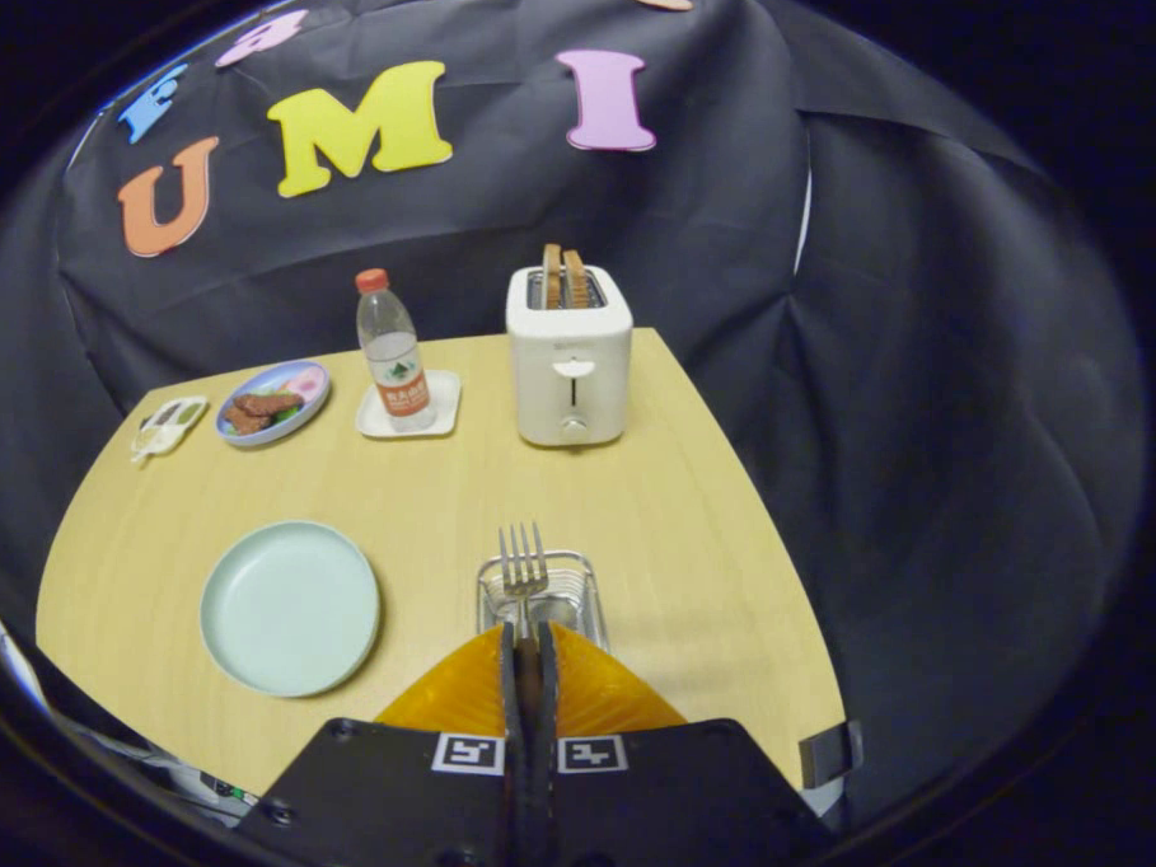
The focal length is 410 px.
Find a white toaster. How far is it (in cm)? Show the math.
Pixel: (567, 341)
Edges: (513, 357), (630, 354)
Apparent span = √((630 - 513)² + (357 - 354)²) = 117 px
Physical span ≈ 10.9 cm
Depth = focal length · physical span / apparent span = 410 · 10.9 / 117 = 38.2 cm
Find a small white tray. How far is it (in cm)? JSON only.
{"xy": [375, 426], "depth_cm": 50.9}
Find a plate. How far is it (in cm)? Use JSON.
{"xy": [302, 379], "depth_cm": 59.4}
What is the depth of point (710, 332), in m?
0.785
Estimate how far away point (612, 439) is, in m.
0.445
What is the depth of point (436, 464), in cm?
46.0
